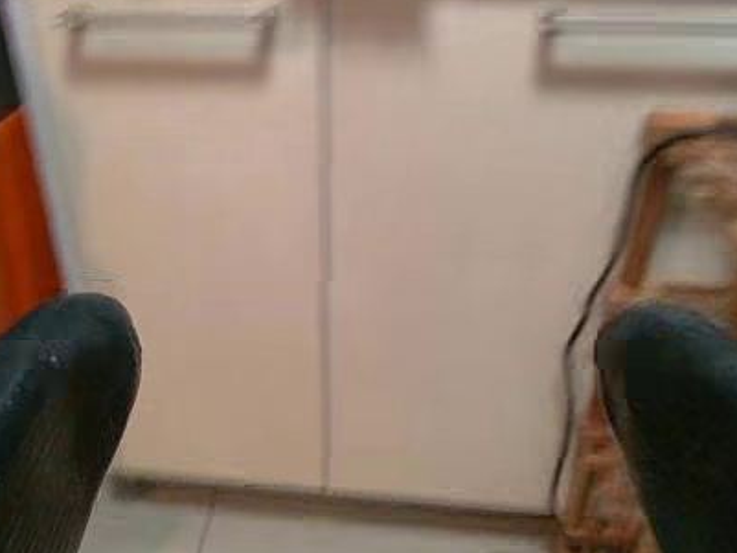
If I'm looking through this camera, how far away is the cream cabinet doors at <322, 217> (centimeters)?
It's about 79.8 centimeters away.

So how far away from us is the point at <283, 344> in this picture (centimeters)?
The camera is 89.8 centimeters from the point at <283, 344>.

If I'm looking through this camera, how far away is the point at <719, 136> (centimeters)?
That's 65.8 centimeters.

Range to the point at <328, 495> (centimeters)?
That's 103.7 centimeters.

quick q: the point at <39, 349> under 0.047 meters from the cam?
No.

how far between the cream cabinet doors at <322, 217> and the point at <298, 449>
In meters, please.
Looks like 0.355 meters.

